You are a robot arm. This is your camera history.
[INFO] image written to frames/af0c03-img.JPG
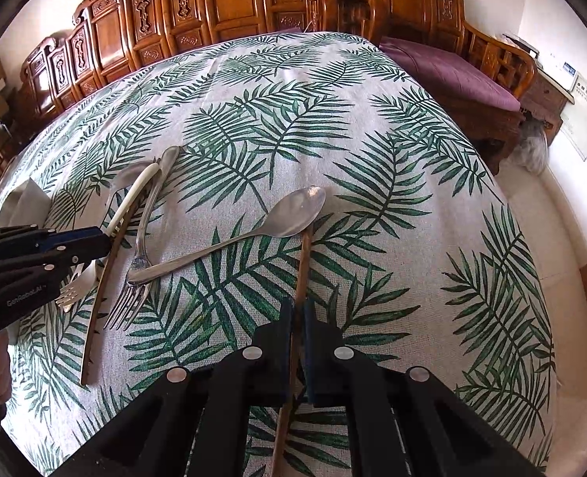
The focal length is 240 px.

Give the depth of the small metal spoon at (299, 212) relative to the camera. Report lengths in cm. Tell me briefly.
It's roughly 15.1 cm from the lens.
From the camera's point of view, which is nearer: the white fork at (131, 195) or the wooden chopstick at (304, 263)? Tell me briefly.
Closer: the wooden chopstick
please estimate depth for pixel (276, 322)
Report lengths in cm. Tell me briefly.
Pixel (276, 322) sits about 10.0 cm away.
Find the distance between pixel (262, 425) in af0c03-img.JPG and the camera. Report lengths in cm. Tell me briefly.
About 9.7 cm.
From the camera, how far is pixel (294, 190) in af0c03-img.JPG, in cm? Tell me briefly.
Close to 16.9 cm.
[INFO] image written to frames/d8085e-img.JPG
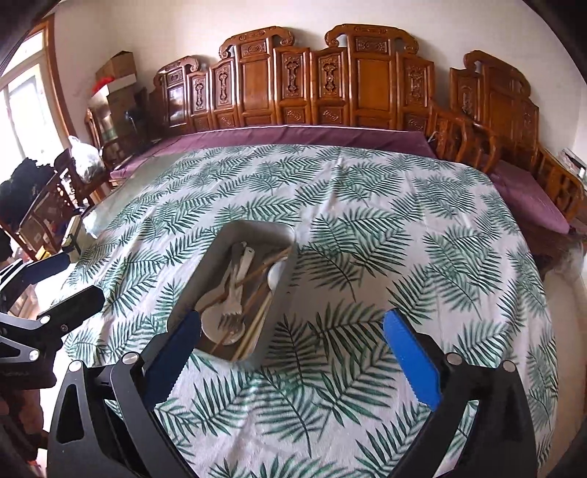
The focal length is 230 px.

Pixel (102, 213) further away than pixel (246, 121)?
nope
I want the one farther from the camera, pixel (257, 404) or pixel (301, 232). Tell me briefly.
Pixel (301, 232) is farther.
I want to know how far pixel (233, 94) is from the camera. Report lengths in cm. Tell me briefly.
I'd say 119.8 cm.
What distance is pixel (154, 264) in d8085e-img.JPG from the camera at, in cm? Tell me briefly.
About 38.3 cm.
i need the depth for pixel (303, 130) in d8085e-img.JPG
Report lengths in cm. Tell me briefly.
Looks like 109.5 cm.
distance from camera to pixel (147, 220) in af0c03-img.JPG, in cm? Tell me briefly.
About 16.6 cm from the camera.
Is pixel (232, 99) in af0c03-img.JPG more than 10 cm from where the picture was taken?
yep
